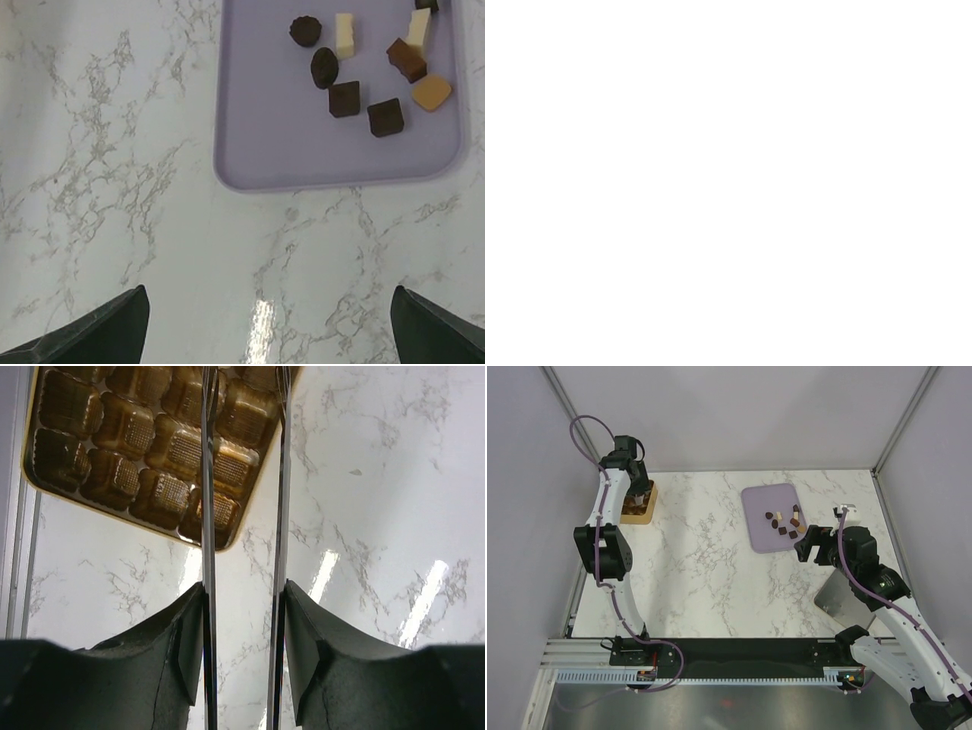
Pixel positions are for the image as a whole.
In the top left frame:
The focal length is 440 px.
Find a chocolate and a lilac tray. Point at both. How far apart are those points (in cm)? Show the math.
Chocolate: pixel (345, 38), depth: about 39.1 cm
Lilac tray: pixel (276, 137), depth: about 41.3 cm
Difference in the image plane: about 10.5 cm
Depth difference = 41.3 - 39.1 = 2.2 cm
Straight-line distance = sqrt(difference in the image plane^2 + depth difference^2) = sqrt(10.5^2 + 2.2^2) = 10.7 cm
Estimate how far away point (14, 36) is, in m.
0.561
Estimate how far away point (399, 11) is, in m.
0.399
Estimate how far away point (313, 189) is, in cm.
39.1
